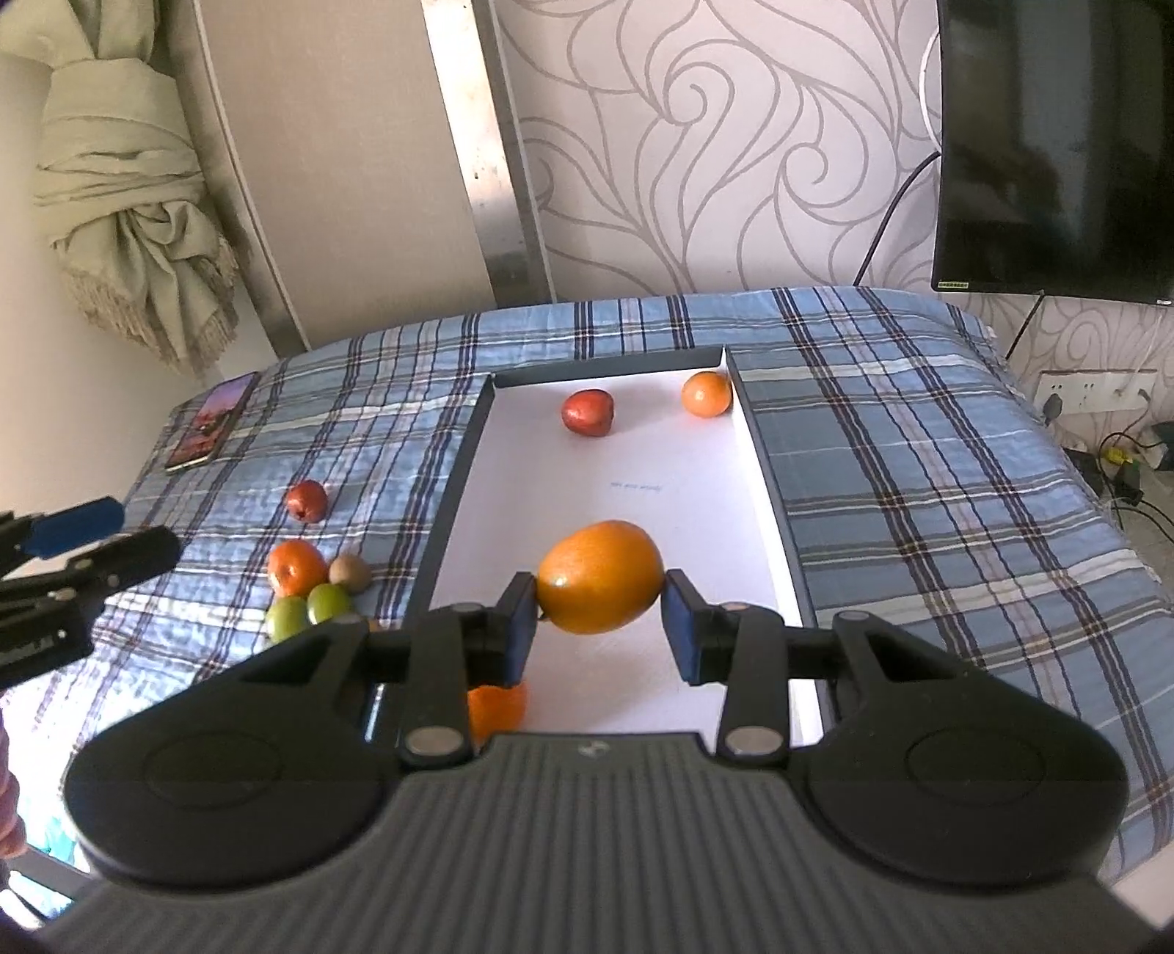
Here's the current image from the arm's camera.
Q1. The phone would linger in the frame longest under a pan in which direction, left or right?
A1. left

Q2. For someone facing the camera, would it be right to tell them the phone is on their right compared to the red fruit @ [588, 412]?
A2. yes

Q3. Counting pixel columns from the left edge, does the red fruit @ [588, 412] sit in a lower-numbered column than the large orange @ [295, 561]?
A3. no

Q4. Rotating the picture 90 degrees counterclockwise, which would sit farther left, the red fruit @ [588, 412] or the large orange @ [295, 561]?
A4. the red fruit

